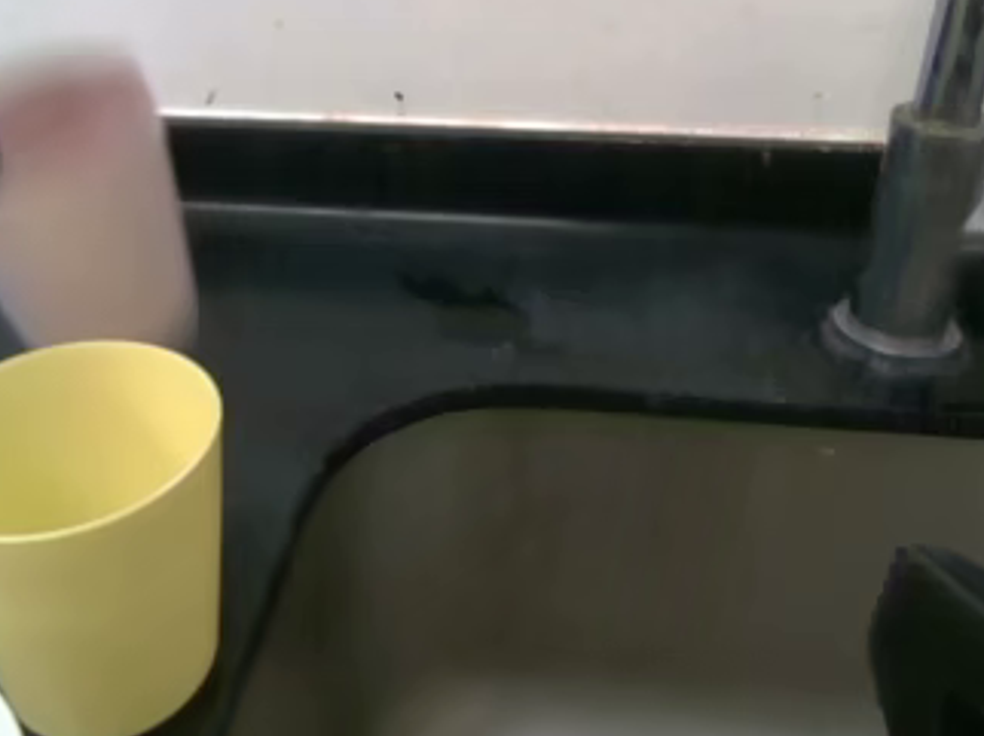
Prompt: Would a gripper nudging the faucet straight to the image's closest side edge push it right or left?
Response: Right

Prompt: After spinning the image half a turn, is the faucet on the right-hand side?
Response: No

